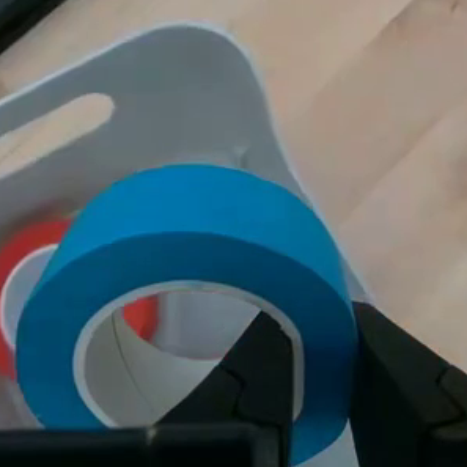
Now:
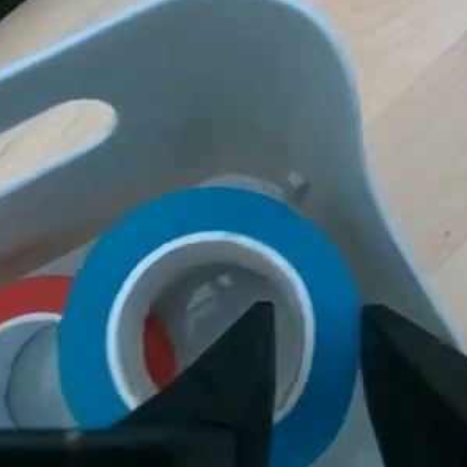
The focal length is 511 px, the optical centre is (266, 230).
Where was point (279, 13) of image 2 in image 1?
[213, 41]
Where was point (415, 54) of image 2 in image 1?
[331, 59]
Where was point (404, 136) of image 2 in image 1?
[323, 120]
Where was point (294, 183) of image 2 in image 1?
[238, 153]
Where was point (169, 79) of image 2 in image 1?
[148, 81]
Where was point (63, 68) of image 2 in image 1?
[83, 76]
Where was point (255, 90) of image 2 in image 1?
[204, 87]
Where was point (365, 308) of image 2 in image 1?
on the gripper
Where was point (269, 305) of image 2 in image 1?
on the gripper
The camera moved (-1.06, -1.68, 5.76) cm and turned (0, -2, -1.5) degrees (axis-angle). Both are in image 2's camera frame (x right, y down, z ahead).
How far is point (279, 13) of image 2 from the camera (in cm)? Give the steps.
In image 1: (213, 41)
Lens distortion: small
Corrected for the turn = (213, 41) rotated by (0, 2, 1.5) degrees = (236, 40)
Shift in x = 236 - 279 = -43 px
Pixels from centre = 236 - 266 = -30 px
Depth = (focal length × move right - pixels from centre × move ahead) / shift = (511 × (-1.06) - (-30) × 5.76) / (-43) = (-541.66 - (-172.8)) / (-43) = -368.86 / (-43) = 8.6 cm
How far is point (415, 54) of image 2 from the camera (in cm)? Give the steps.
In image 1: (331, 59)
Lens distortion: small
Corrected for the turn = (331, 59) rotated by (0, 2, 1.5) degrees = (354, 60)
Shift in x = 354 - 415 = -61 px
Pixels from centre = 354 - 266 = 88 px
Depth = (focal length × move right - pixels from centre × move ahead) / shift = (511 × (-1.06) - 88 × 5.76) / (-61) = (-541.66 - 506.88) / (-61) = -1048.54 / (-61) = 17.2 cm
